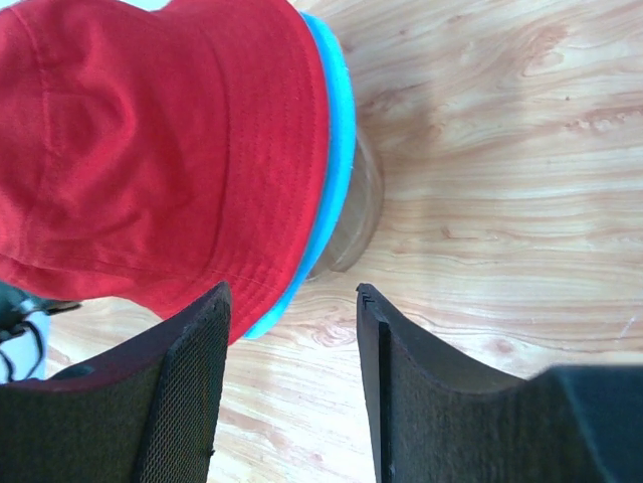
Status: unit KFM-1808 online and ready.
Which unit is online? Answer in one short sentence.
The unit online is KFM-1808.

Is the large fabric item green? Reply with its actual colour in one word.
Red

distance from camera to the spot at column 359, row 221 in centimeters? Just the number.
33.1

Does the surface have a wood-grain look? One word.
Yes

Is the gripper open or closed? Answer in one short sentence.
The gripper is open.

